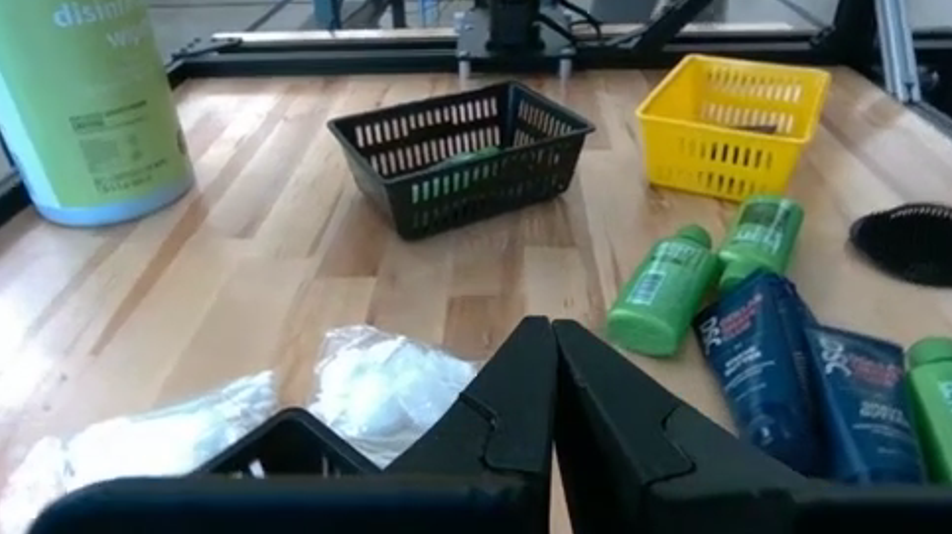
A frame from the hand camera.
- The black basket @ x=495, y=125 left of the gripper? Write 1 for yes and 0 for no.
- 1
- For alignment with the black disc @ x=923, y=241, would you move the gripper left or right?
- Right.
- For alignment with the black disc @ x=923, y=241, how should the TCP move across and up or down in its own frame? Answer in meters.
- Right by 0.252 meters; down by 0.074 meters.
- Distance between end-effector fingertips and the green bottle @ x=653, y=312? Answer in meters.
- About 0.211 meters.
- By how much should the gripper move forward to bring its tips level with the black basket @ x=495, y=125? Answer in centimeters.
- About 41.2 centimeters.
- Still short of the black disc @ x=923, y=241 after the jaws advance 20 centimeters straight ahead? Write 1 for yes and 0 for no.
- 1
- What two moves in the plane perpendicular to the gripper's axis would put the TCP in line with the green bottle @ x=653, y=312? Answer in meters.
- Right by 0.065 meters; down by 0.079 meters.
